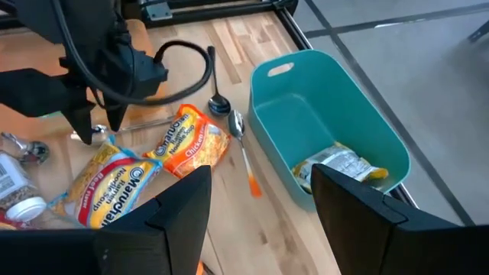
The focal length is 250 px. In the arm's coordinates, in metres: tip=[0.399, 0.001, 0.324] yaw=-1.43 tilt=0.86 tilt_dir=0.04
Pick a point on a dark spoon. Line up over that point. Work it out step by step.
Dark spoon: pixel (219, 105)
Spot straight below the gripper: (225, 244)
Offset right in the picture ≈ -0.022 m
Offset up in the picture ≈ 0.253 m
Picture right, in the arm's axes = (cos(yaw), sin(yaw)) = (cos(-1.43), sin(-1.43)) = (0.140, -0.990)
Picture up, in the arm's axes = (-sin(yaw), cos(yaw)) = (0.990, 0.140)
Move = offset right × picture right + offset up × picture up = -0.022 × (0.140, -0.990) + 0.253 × (0.990, 0.140) = (0.247, 0.057) m
Goal = tip + move = (0.399, 0.001) + (0.247, 0.057) = (0.646, 0.058) m
Length of the move = √(0.247² + 0.057²) = 0.253 m
Lined up before moving (within 0.02 m)? 0.253 ≥ 0.02, so no
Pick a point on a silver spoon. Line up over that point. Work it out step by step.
Silver spoon: pixel (234, 118)
Spot straight below the gripper: (225, 244)
Offset right in the picture ≈ 0.008 m
Offset up in the picture ≈ 0.221 m
Picture right, in the arm's axes = (cos(yaw), sin(yaw)) = (cos(-1.43), sin(-1.43)) = (0.140, -0.990)
Picture up, in the arm's axes = (-sin(yaw), cos(yaw)) = (0.990, 0.140)
Move = offset right × picture right + offset up × picture up = 0.008 × (0.140, -0.990) + 0.221 × (0.990, 0.140) = (0.220, 0.023) m
Goal = tip + move = (0.399, 0.001) + (0.220, 0.023) = (0.619, 0.024) m
Length of the move = √(0.220² + 0.023²) = 0.221 m
Lined up before moving (within 0.02 m)? 0.221 ≥ 0.02, so no
